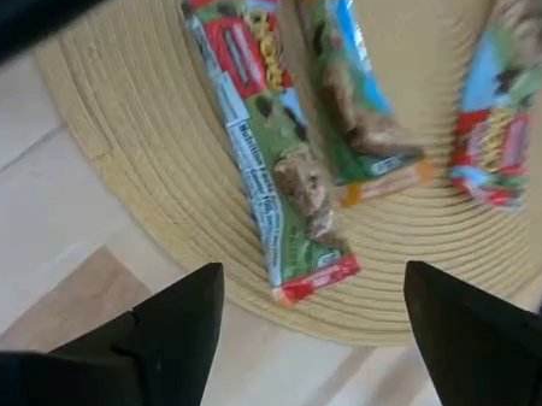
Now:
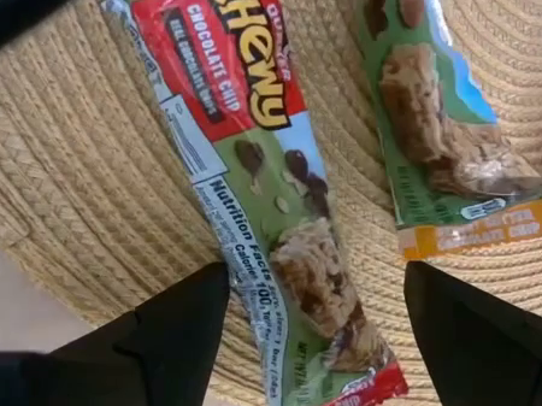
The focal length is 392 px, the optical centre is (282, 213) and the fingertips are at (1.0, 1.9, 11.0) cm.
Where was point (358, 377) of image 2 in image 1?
[328, 253]
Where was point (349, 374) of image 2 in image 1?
[323, 247]
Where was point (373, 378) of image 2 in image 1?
[338, 263]
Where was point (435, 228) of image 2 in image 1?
[359, 184]
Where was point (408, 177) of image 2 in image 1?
[339, 144]
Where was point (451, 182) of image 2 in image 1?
[362, 145]
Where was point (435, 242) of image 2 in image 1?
[360, 194]
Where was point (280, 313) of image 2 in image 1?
[278, 213]
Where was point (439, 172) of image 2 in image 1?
[355, 140]
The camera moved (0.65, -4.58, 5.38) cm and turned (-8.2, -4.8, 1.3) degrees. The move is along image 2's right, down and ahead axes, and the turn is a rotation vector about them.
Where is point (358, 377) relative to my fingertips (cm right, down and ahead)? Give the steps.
Same point in image 1: (328, 253)
Lens distortion: small
With the camera's turn undone = (328, 253) rotated by (8.2, 4.8, -1.3) degrees = (362, 195)
Parallax in y = 195 - 377 = -182 px
Pixels from centre = 195 - 213 = -18 px
Depth = (focal length * move down - pixels from centre * move ahead) / parallax = (392 * (-4.58) - (-18) * 5.38) / (-182) = (-1795.36 - (-96.84)) / (-182) = -1698.52 / (-182) = 9.3 cm
Right of the camera = (x - centre x) * depth / focal length = (358 - 282) * 9.3 / 392 = 1.8 cm
Down from the camera = (y - centre y) * depth / focal length = (377 - 213) * 9.3 / 392 = 3.9 cm
Offset = (right, down, depth) - fingertips = (1.8, 3.9, 9.3) - (1.0, 1.9, 11.0) = (0.8, 2.0, -1.7) cm
Would the fingertips close on that exact spot? maybe
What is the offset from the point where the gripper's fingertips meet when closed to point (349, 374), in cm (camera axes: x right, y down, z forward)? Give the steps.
Same point in image 1: (323, 247)
Lens distortion: small
With the camera's turn undone = (323, 247) rotated by (8.2, 4.8, -1.3) degrees = (357, 190)
Parallax in y = 190 - 374 = -184 px
Pixels from centre = 190 - 213 = -23 px
Depth = (focal length * move down - pixels from centre * move ahead) / parallax = (392 * (-4.58) - (-23) * 5.38) / (-184) = (-1795.36 - (-123.74)) / (-184) = -1671.62 / (-184) = 9.1 cm
Right of the camera = (x - centre x) * depth / focal length = (349 - 282) * 9.1 / 392 = 1.6 cm
Down from the camera = (y - centre y) * depth / focal length = (374 - 213) * 9.1 / 392 = 3.7 cm
Offset = (right, down, depth) - fingertips = (1.6, 3.7, 9.1) - (1.0, 1.9, 11.0) = (0.6, 1.8, -1.9) cm
Would the fingertips close on that exact spot? maybe
